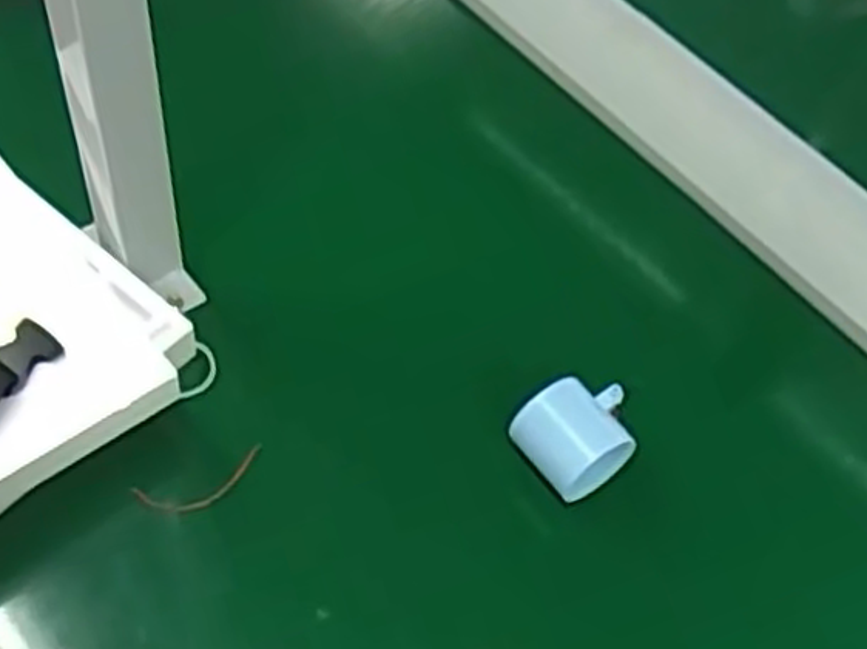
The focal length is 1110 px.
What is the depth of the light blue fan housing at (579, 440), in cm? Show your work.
Endpoints: (531, 465), (622, 387)
Physical span ≈ 7.1 cm
Span in pixels = √((622 − 531)² + (465 − 387)²) = 120 px
Depth = focal length × physical span / span in pixels = 1110 × 7.1 / 120 = 65.7 cm
